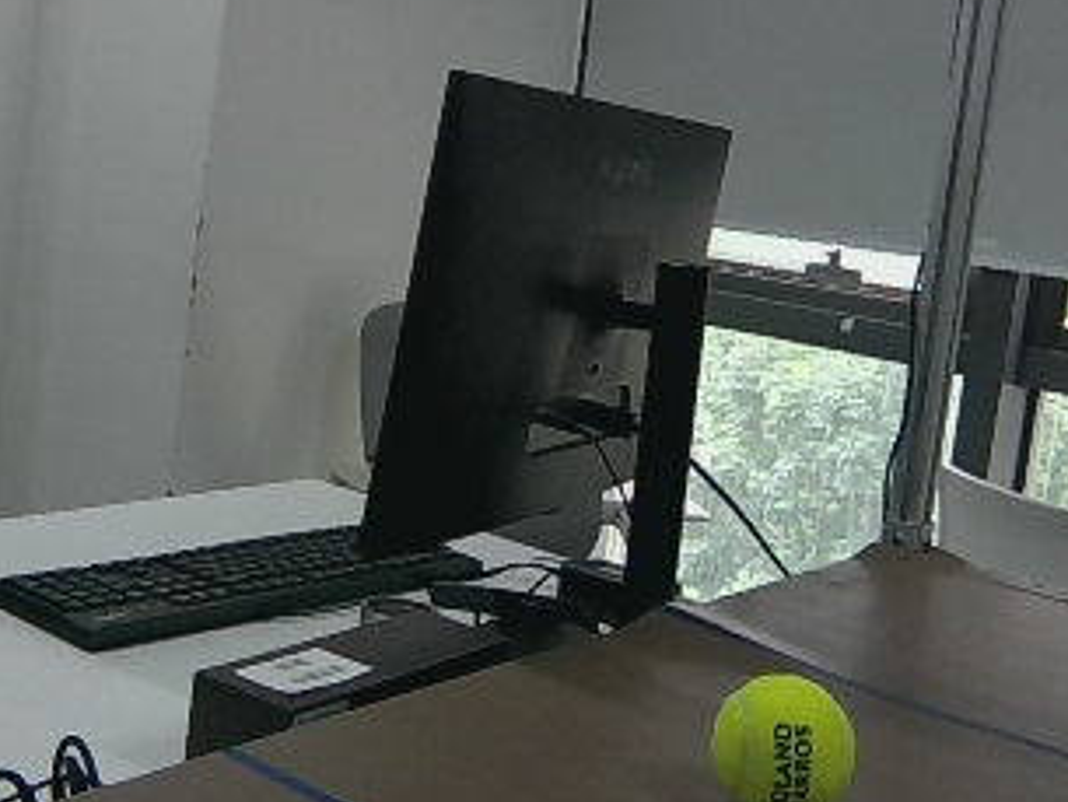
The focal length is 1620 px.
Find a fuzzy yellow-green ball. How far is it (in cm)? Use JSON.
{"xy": [786, 751], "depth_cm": 77.1}
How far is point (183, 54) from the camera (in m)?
2.443
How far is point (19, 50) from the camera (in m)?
2.600
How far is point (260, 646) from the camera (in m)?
1.263
